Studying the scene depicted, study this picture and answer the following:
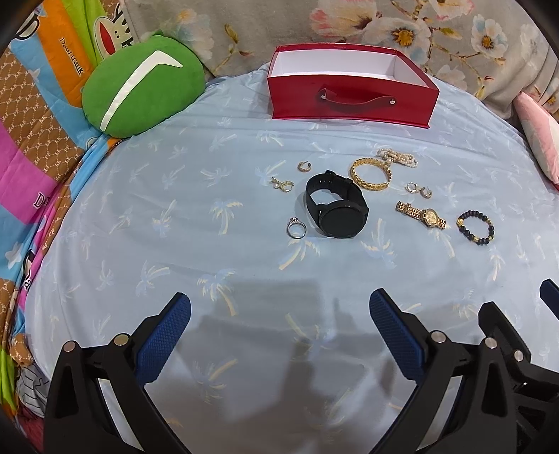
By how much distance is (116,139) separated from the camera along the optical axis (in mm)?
426

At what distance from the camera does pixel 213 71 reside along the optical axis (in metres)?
0.521

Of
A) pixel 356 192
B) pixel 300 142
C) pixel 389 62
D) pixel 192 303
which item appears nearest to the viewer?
pixel 192 303

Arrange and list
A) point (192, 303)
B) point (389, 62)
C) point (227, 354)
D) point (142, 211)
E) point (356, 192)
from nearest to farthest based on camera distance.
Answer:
point (227, 354)
point (192, 303)
point (356, 192)
point (142, 211)
point (389, 62)

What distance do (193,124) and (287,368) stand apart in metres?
0.470

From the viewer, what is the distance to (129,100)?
37.9 centimetres

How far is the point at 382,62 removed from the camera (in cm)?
41.6

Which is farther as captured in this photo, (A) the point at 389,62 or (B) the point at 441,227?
(A) the point at 389,62

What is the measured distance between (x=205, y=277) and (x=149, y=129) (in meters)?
0.466

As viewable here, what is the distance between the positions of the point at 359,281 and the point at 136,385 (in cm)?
19.3

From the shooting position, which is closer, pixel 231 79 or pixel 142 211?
pixel 142 211

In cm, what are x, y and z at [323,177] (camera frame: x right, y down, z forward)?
(5.2, -5.8, 25.0)

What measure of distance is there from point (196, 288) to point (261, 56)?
0.616 m

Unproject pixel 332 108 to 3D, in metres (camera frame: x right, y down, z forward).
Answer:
(0.092, -0.204, 0.333)

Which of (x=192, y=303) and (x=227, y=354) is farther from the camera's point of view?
(x=192, y=303)

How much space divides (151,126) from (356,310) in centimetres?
59.1

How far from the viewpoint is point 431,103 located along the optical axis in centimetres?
29.1

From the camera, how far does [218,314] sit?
0.616ft

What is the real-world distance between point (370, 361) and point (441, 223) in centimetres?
18.0

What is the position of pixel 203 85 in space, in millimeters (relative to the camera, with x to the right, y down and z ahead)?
(-222, -418, 521)

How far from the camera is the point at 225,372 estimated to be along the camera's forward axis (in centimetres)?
15.6

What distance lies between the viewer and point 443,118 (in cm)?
37.3

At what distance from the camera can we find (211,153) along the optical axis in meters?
0.337
